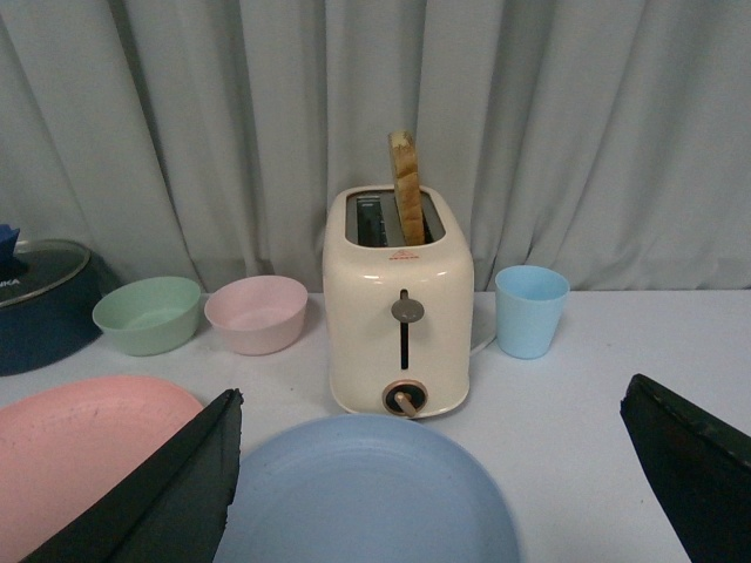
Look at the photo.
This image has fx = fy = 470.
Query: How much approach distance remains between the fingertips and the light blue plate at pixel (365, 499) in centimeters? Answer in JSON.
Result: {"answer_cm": 15.3}
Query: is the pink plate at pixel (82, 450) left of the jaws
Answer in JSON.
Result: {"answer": true}
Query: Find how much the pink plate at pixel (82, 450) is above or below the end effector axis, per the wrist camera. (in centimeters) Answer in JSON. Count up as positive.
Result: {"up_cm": -25.6}
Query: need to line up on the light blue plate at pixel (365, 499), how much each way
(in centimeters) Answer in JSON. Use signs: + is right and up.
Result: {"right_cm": -1.7, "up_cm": -25.2}
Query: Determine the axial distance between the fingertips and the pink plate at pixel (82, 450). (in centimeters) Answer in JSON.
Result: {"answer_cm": 20.1}
